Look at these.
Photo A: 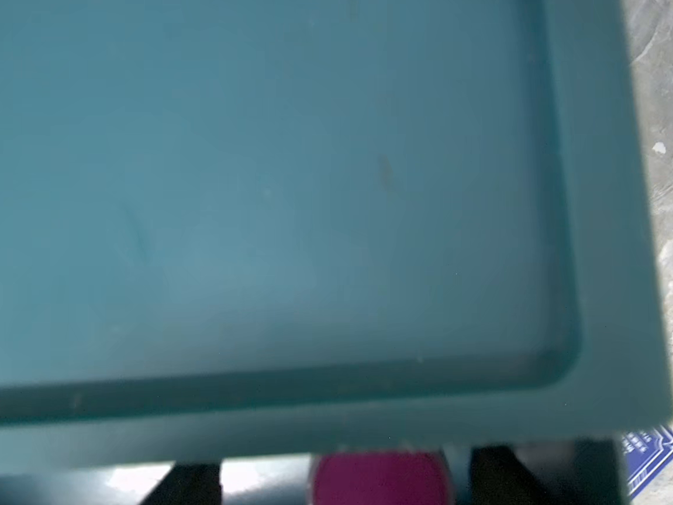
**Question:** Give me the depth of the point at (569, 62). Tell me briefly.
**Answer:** It's roughly 0.054 metres from the lens.

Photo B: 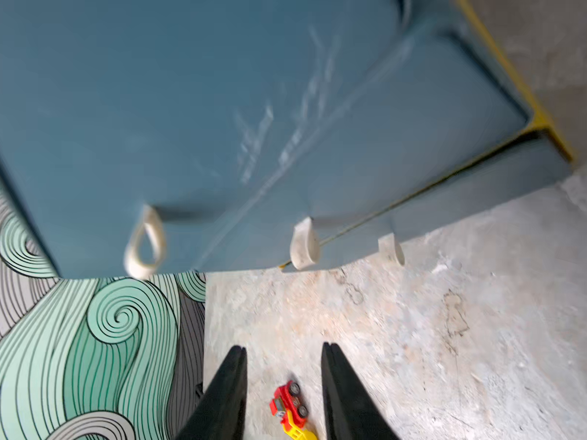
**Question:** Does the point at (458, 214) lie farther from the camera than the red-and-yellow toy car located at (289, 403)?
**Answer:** no

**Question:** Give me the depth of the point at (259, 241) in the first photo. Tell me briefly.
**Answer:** It's roughly 0.058 metres from the lens.

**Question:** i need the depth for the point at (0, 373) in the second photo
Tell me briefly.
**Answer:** Roughly 0.449 metres.

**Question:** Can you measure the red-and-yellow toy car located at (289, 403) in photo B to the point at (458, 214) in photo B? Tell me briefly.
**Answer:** Approximately 0.259 metres.

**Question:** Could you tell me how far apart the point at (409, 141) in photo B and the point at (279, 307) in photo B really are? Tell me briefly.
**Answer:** About 0.305 metres apart.

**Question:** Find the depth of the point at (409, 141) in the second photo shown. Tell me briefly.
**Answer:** It's 0.071 metres away.

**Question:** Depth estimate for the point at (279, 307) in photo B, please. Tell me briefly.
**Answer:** Looks like 0.341 metres.

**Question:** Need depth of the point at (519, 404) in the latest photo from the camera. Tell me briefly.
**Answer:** About 0.149 metres.

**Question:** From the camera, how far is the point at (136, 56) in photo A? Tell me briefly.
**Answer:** Estimated at 0.061 metres.

